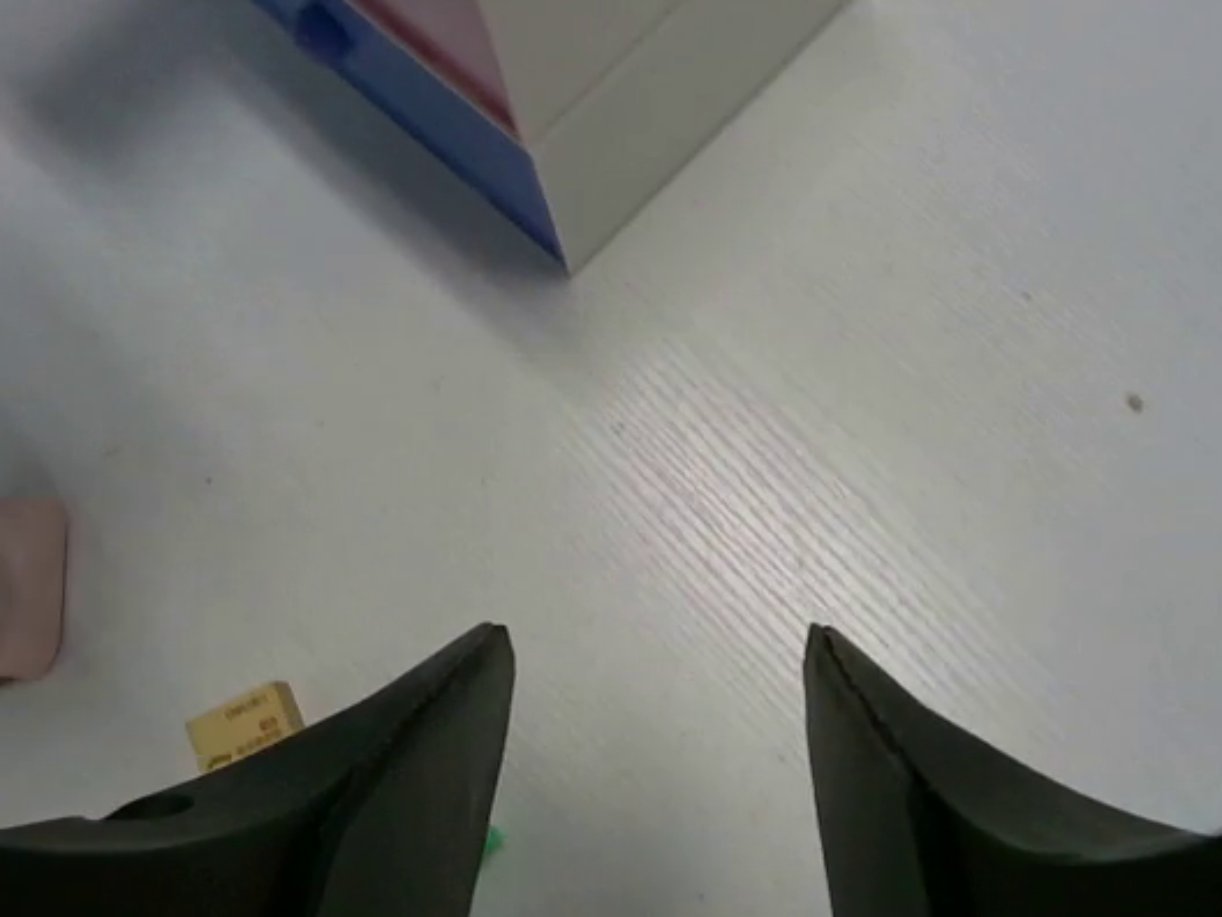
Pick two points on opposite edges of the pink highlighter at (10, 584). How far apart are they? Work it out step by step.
Real size ≈ 6.1 cm
Opposite edges: (10, 499), (10, 679)
Size in the image = 679 − 499 = 180 px
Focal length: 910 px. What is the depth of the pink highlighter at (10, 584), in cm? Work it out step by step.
Distance = focal length × real size ÷ size in the image = 910 × 6.1 ÷ 180 = 30.8 cm
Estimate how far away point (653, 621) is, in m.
0.315
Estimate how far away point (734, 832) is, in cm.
30.2
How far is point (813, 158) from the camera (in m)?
0.347
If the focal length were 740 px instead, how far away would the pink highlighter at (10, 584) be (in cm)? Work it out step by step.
Distance = focal length × real size ÷ size in the image = 740 × 6.1 ÷ 180 = 25.1 cm
